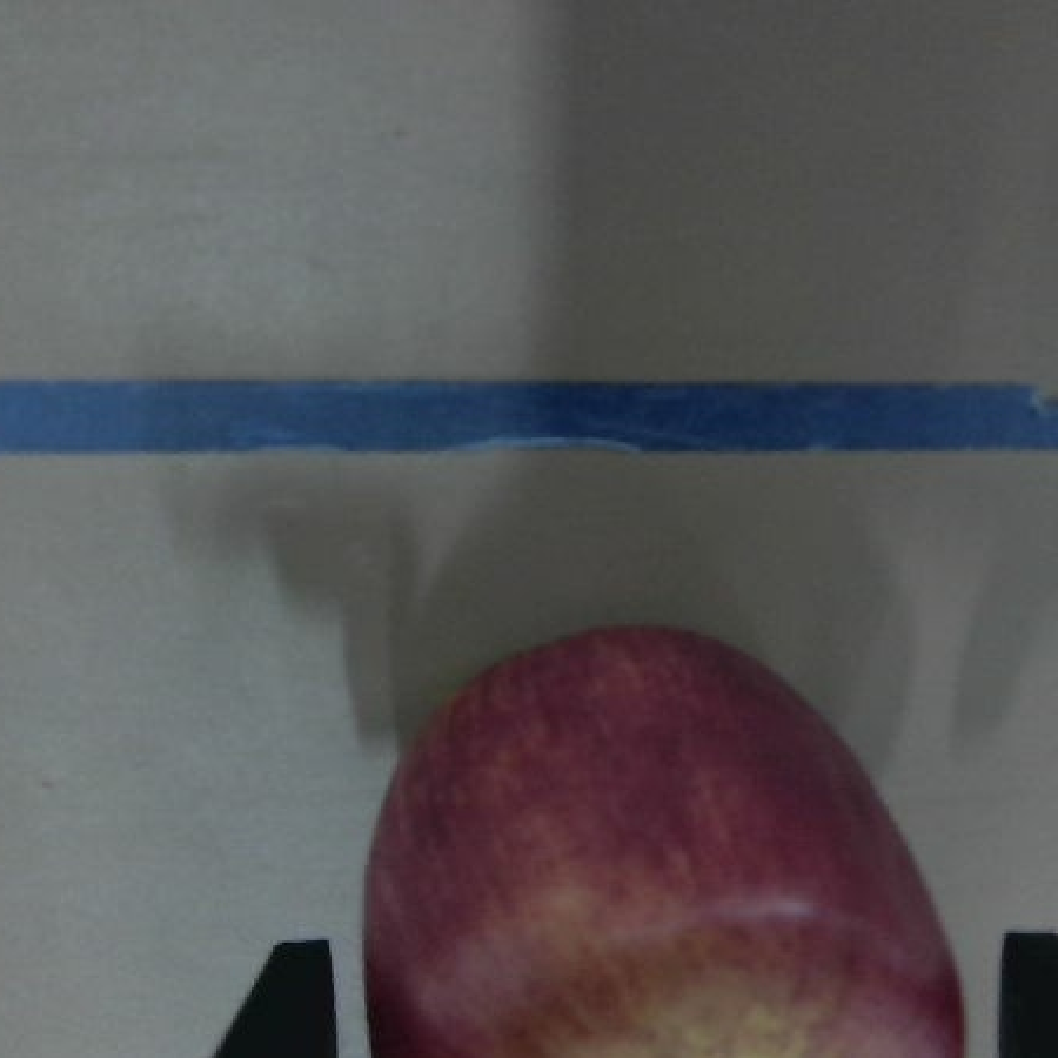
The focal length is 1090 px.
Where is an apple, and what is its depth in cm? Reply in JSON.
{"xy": [650, 915], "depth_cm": 11.1}
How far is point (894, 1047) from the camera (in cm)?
11.9
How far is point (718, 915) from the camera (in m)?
0.112
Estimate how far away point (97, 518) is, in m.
0.147
